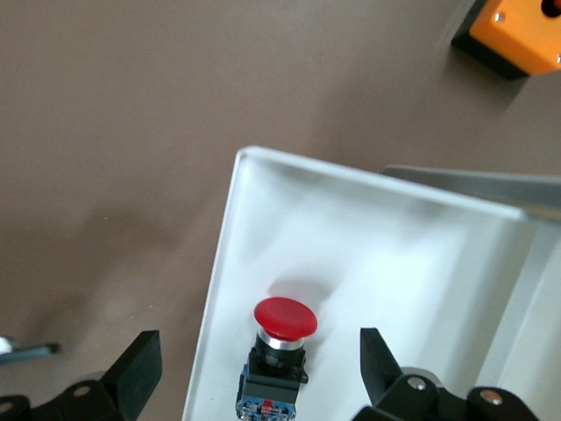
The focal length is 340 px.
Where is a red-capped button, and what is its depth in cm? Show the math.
Location: (285, 319)
Edges: (254, 311), (317, 327)
Size in pixels = sqrt((317 - 254)^2 + (327 - 311)^2) = 65 px
Real size: about 3.7 cm
Depth = focal length * real size / size in pixels = 340 * 3.7 / 65 = 19.4 cm
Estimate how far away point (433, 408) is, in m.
0.095
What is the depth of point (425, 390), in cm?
10.0
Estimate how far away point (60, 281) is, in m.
0.368
